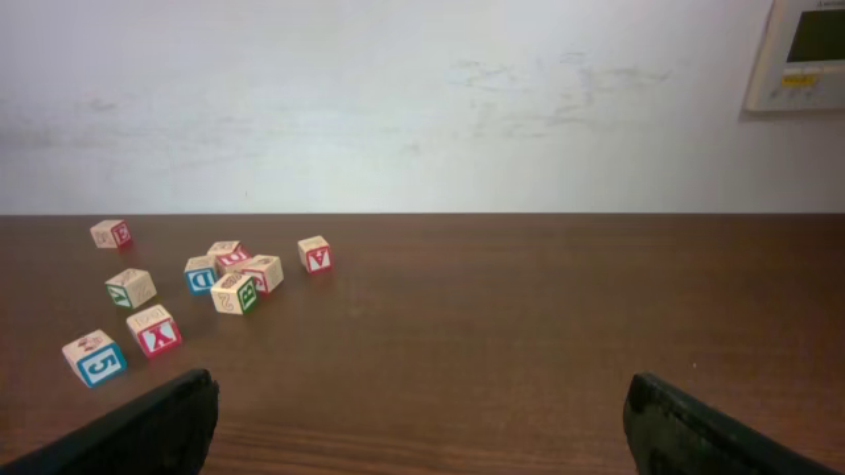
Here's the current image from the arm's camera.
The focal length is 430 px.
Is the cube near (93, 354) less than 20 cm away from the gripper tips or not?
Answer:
no
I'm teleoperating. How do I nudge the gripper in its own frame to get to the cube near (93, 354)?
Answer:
27.0 cm to the left; 16.2 cm down; 20.3 cm forward
